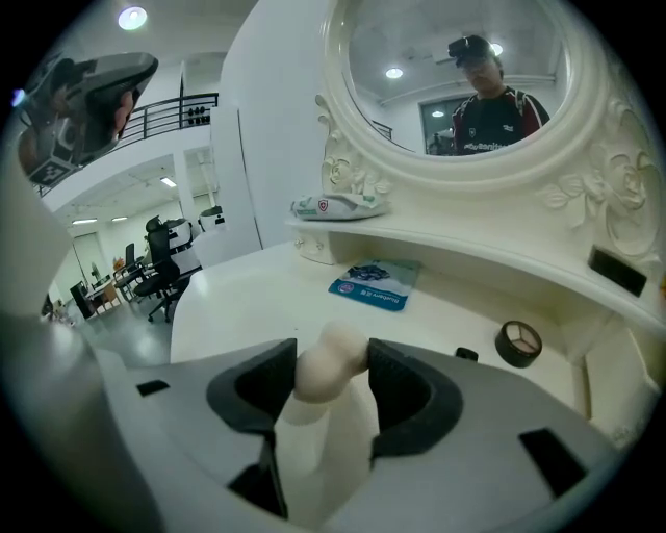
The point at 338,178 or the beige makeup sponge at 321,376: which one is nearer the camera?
The beige makeup sponge at 321,376.

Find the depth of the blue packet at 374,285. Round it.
Approx. 23 centimeters.

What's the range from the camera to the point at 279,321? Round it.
Approx. 19 centimeters.

